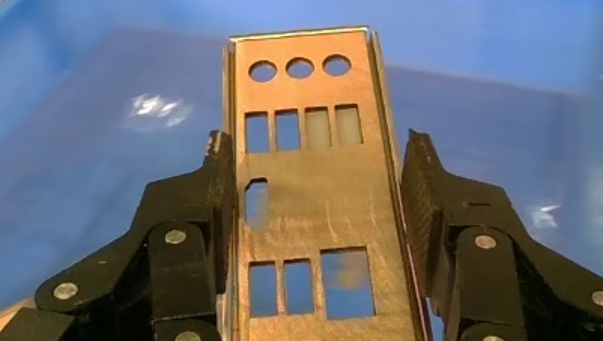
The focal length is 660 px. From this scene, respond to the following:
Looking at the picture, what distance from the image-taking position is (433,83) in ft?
1.339

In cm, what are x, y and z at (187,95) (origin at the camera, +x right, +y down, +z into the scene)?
(-7.4, -4.9, 42.0)

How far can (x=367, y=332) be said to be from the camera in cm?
13.8

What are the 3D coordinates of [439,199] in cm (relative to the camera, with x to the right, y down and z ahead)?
(2.8, 0.6, 13.4)

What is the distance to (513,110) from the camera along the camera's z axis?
376 millimetres

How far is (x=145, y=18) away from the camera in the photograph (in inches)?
18.75

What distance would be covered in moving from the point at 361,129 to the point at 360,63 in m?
0.023

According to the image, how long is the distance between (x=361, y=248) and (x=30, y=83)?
0.325 m

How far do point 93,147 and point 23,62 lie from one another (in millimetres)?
72

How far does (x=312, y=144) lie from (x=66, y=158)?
0.262 m

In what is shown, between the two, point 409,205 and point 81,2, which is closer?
point 409,205

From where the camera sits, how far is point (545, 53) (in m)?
0.381

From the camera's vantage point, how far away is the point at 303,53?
185 mm

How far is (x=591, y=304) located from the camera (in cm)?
10.6

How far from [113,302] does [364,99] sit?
3.63 inches

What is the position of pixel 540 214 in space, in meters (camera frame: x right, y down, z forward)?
(0.115, 0.021, 0.317)

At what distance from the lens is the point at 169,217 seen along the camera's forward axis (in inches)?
5.03

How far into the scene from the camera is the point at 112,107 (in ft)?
1.369

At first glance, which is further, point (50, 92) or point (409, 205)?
point (50, 92)

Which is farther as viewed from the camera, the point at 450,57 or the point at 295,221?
the point at 450,57

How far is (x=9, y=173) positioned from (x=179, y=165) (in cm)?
10.3
